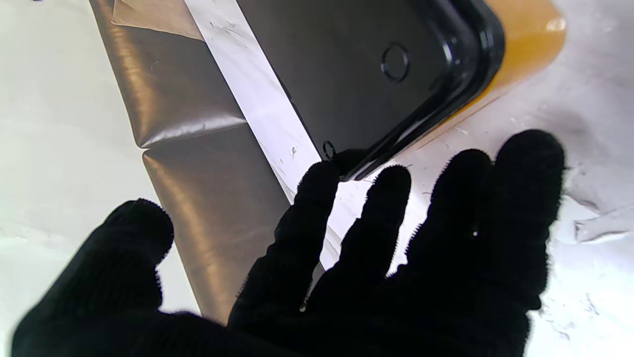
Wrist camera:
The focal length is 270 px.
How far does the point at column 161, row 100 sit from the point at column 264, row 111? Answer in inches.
Approximately 7.6 in.
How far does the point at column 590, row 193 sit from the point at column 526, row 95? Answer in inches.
Approximately 2.1 in.
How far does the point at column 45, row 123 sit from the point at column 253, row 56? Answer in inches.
Approximately 12.4 in.
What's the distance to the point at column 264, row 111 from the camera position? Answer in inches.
Approximately 16.5 in.
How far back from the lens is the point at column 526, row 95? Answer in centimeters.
Approximately 12.8 cm.
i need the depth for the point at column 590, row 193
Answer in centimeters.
Approximately 12.0 cm.
